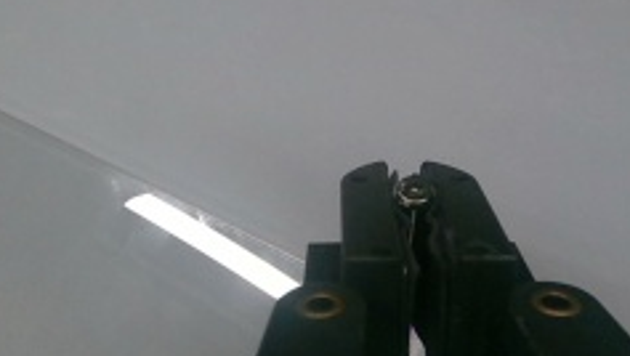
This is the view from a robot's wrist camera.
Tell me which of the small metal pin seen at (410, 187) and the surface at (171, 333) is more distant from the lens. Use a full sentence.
Measured from the camera, the farther of the small metal pin seen at (410, 187) and the surface at (171, 333) is the surface at (171, 333).
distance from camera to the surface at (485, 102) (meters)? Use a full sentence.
Seen from the camera, the surface at (485, 102) lies at a depth of 0.183 m.
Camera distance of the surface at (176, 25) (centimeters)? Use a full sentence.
In camera coordinates, the surface at (176, 25) has a depth of 21.8 cm.
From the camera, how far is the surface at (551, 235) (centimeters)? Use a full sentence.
The surface at (551, 235) lies at roughly 15.4 cm from the camera.
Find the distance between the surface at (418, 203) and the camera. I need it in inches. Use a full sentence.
In camera coordinates, the surface at (418, 203) has a depth of 3.6 in.
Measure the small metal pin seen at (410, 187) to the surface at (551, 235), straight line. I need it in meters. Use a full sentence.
The straight-line distance between the small metal pin seen at (410, 187) and the surface at (551, 235) is 0.076 m.
